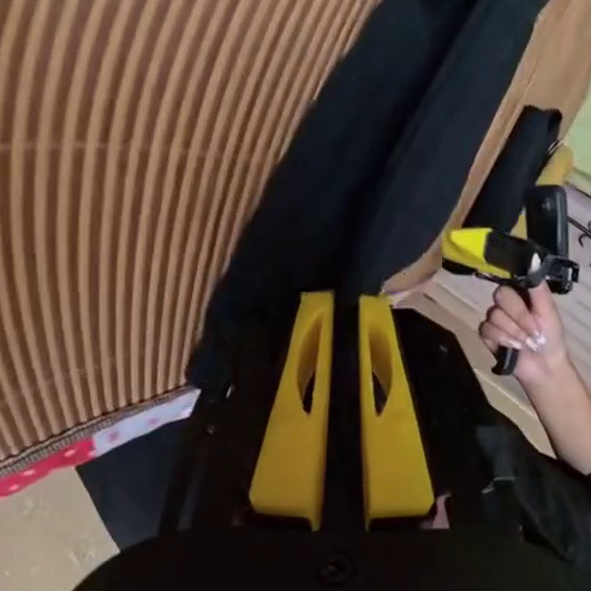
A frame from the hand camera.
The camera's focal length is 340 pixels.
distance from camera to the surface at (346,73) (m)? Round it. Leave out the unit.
0.17
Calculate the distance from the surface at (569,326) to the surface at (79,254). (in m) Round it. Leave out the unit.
3.08
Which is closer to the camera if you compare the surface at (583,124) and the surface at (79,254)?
surface at (79,254)
